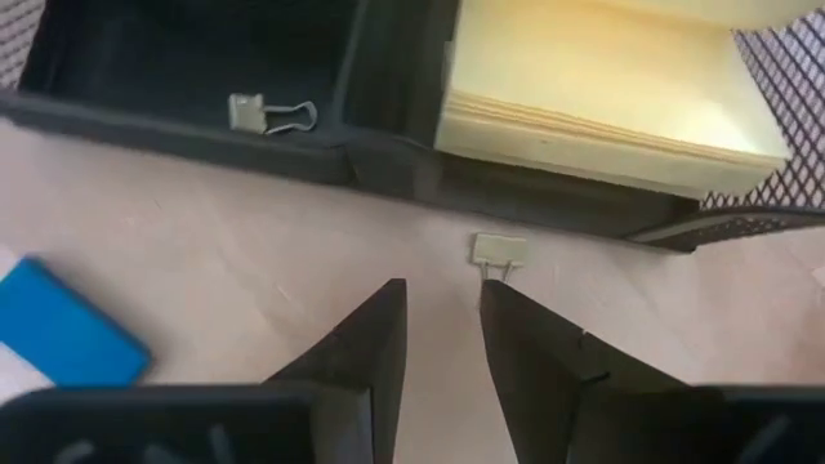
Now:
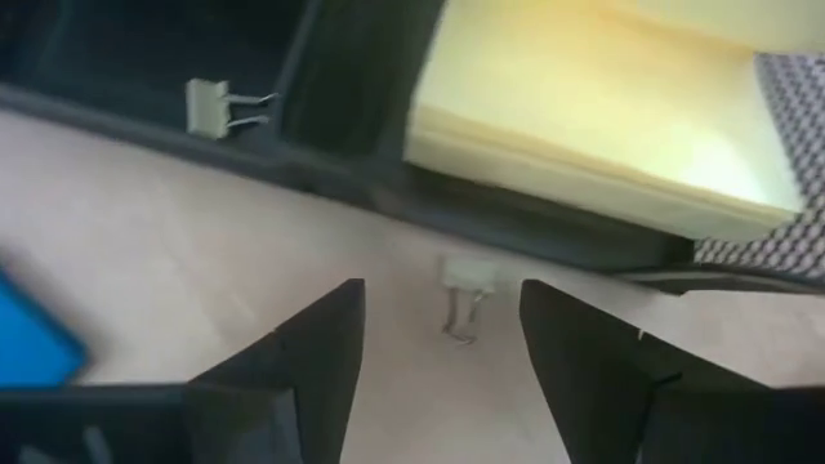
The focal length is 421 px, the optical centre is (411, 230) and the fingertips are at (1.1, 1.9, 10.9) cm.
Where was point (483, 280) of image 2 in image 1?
[512, 255]
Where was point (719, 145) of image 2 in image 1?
[712, 108]
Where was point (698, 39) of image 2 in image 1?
[681, 23]
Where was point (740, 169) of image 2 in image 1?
[733, 127]
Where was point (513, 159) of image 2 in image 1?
[534, 134]
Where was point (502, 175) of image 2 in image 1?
[524, 153]
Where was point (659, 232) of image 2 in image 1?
[666, 195]
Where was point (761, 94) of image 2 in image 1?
[743, 65]
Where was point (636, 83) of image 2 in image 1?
[633, 62]
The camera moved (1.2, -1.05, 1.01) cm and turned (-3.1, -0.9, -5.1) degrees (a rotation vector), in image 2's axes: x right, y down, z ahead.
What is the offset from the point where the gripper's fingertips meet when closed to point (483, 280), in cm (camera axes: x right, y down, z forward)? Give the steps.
In image 1: (512, 255)
Lens distortion: small
With the camera's turn undone = (512, 255) rotated by (3.1, 0.9, 5.1) degrees = (517, 241)
Parallax in y = 241 - 280 = -39 px
Pixels from centre = 241 - 230 = 11 px
Depth = (focal length · move down - pixels from centre · move ahead) / parallax = (421 · (-1.05) - 11 · 1.01) / (-39) = (-442.05 - 11.11) / (-39) = -453.16 / (-39) = 11.6 cm
Right of the camera = (x - centre x) · depth / focal length = (483 - 411) · 11.6 / 421 = 2.0 cm
Down from the camera = (y - centre y) · depth / focal length = (280 - 230) · 11.6 / 421 = 1.4 cm
From the fingertips = (right, down, depth) - fingertips = (2.0, 1.4, 11.6) - (1.1, 1.9, 10.9) = (0.9, -0.5, 0.7) cm
Between the fingers? maybe
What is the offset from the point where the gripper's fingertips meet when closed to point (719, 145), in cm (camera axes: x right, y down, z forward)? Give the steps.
In image 1: (712, 108)
Lens distortion: small
With the camera's turn undone = (712, 108) rotated by (3.1, 0.9, 5.1) degrees = (738, 110)
Parallax in y = 110 - 145 = -35 px
Pixels from centre = 110 - 230 = -120 px
Depth = (focal length · move down - pixels from centre · move ahead) / parallax = (421 · (-1.05) - (-120) · 1.01) / (-35) = (-442.05 - (-121.2)) / (-35) = -320.85 / (-35) = 9.2 cm
Right of the camera = (x - centre x) · depth / focal length = (719 - 411) · 9.2 / 421 = 6.7 cm
Down from the camera = (y - centre y) · depth / focal length = (145 - 230) · 9.2 / 421 = -1.9 cm
From the fingertips = (right, down, depth) - fingertips = (6.7, -1.9, 9.2) - (1.1, 1.9, 10.9) = (5.6, -3.8, -1.7) cm
Between the fingers? no
